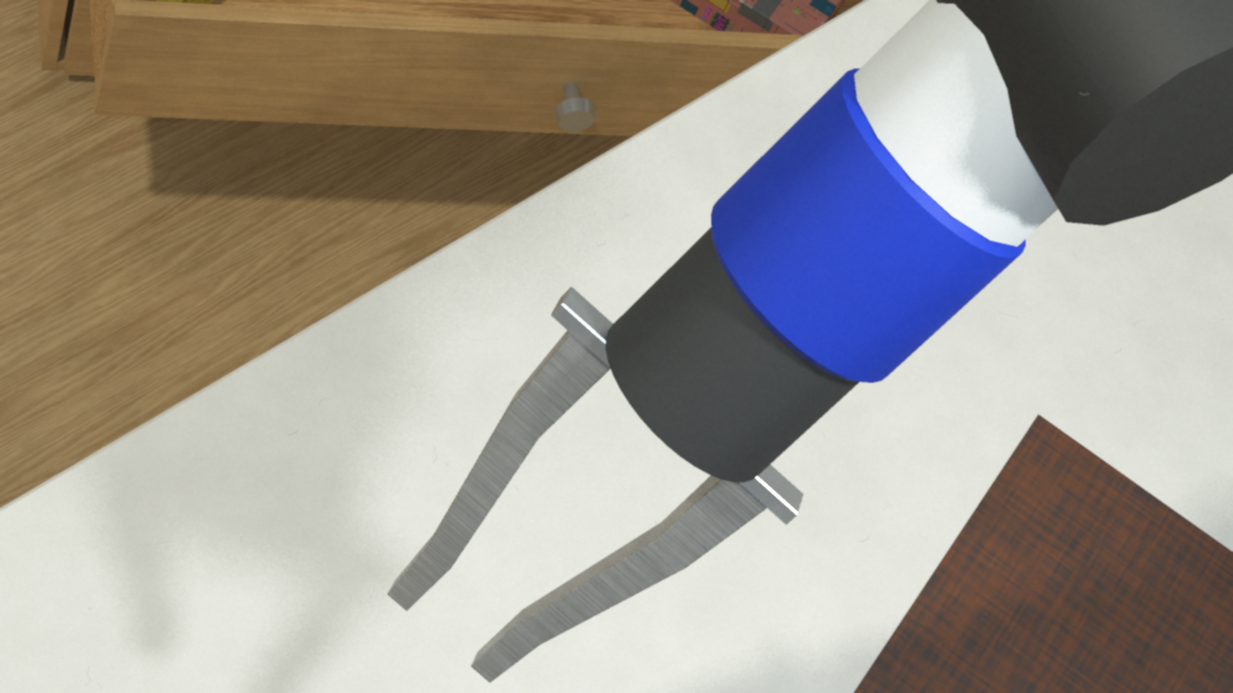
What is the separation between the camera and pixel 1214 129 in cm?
74.6

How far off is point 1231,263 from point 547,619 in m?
0.49

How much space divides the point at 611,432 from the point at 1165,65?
43.4 centimetres

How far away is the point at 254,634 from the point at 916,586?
0.27 metres

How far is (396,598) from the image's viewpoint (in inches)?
34.82

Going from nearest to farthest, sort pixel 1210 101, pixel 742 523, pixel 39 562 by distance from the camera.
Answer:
1. pixel 1210 101
2. pixel 742 523
3. pixel 39 562

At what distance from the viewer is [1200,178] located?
0.78 m

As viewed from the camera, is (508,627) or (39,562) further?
(39,562)

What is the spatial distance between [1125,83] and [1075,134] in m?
0.02

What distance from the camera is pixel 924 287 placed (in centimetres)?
77.4

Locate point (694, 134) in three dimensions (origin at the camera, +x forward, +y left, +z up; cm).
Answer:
(119.1, -3.4, 9.3)

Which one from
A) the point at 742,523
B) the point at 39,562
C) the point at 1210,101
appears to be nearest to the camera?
the point at 1210,101

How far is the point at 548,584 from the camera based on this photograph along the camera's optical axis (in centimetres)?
105.4

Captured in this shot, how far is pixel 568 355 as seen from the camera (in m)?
0.83

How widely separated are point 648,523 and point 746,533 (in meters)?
0.04

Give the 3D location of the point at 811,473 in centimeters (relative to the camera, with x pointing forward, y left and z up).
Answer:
(111.6, -8.0, -5.2)

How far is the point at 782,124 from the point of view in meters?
1.21

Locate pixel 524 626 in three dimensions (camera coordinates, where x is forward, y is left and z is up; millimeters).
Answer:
(879, 30, -91)

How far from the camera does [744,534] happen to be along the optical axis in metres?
1.09

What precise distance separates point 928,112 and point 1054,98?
0.04 meters

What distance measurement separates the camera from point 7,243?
1.84m

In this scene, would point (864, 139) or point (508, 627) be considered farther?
point (508, 627)
